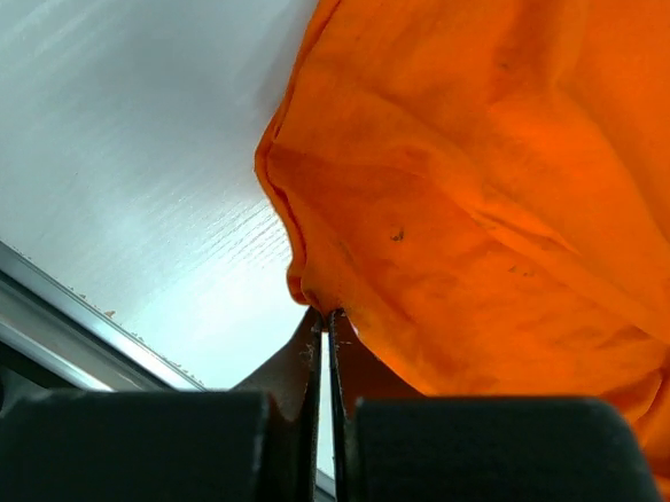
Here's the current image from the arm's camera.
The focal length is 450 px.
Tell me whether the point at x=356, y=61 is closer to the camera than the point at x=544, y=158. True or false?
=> true
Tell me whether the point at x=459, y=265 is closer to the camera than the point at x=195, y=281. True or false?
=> false
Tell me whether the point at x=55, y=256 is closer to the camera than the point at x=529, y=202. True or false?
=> true
